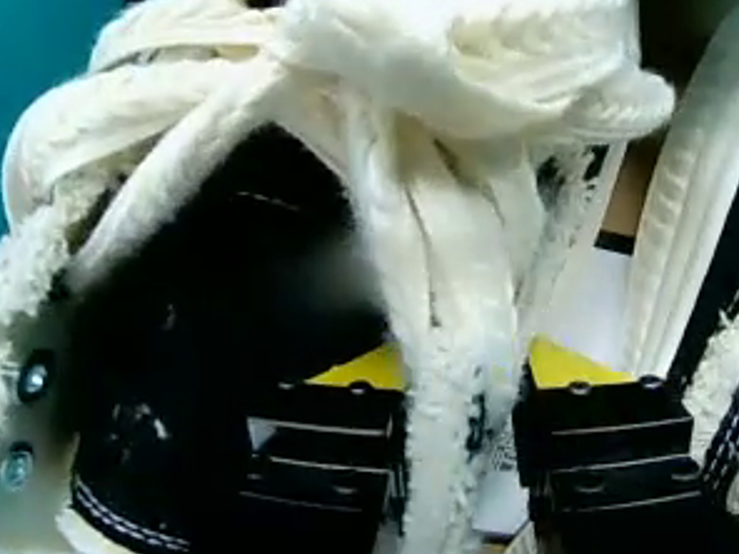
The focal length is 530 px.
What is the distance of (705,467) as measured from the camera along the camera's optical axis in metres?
0.076

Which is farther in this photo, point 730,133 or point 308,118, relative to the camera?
point 730,133

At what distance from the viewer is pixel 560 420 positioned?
0.077m

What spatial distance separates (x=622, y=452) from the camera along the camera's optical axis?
2.80 inches

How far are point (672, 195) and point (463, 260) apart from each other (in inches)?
2.76

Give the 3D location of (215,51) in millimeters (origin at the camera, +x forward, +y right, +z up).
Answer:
(65, -22, 29)

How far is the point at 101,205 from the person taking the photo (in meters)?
0.073

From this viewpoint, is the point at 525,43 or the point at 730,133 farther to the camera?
the point at 730,133

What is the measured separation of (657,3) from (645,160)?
0.142 feet

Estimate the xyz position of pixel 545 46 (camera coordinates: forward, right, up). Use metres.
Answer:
(0.057, 0.021, 0.028)

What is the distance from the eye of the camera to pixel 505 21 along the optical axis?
0.179 ft

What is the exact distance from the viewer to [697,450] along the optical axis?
78mm

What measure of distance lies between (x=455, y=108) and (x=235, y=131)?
28 mm

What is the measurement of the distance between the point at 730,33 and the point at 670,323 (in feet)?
0.234

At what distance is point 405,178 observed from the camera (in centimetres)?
6.4

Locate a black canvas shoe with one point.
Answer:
[213, 280]

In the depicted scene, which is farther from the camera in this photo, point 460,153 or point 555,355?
point 555,355

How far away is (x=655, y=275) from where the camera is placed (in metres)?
0.109
